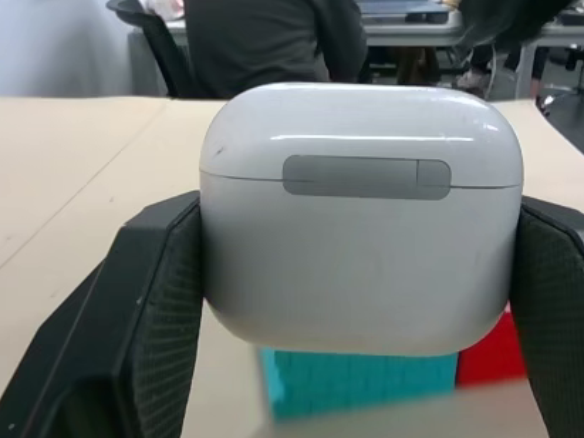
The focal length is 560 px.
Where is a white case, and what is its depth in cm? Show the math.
Location: (360, 205)
Opposite edges: (202, 212), (515, 226)
Span in the image = sqrt((515 - 202)^2 + (226 - 212)^2) = 313 px
Real span: about 5.0 cm
Depth = focal length * real span / span in the image = 560 * 5.0 / 313 = 8.9 cm
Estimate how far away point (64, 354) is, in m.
0.062
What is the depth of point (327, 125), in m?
0.087
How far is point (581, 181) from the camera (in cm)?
43.8
